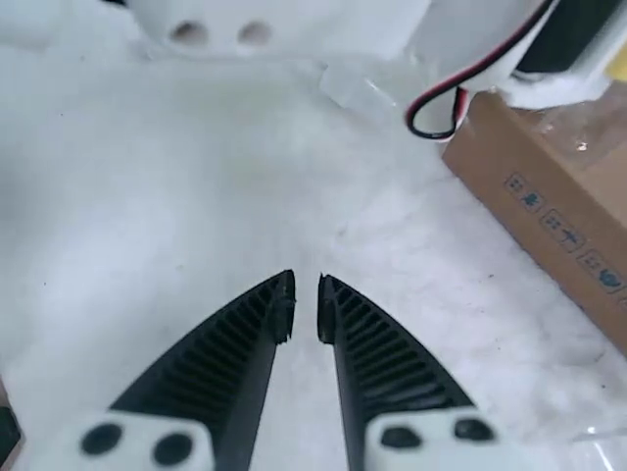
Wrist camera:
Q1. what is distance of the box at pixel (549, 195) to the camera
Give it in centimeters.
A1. Approximately 19.3 centimeters.

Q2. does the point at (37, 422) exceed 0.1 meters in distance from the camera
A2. yes

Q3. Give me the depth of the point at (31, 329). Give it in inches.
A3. Its depth is about 7.4 inches.

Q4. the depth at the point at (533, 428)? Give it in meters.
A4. About 0.187 meters from the camera.

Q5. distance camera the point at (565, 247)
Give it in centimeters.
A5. Approximately 19.9 centimeters.

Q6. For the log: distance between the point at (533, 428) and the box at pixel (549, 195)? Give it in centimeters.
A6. Somewhere around 9.9 centimeters.

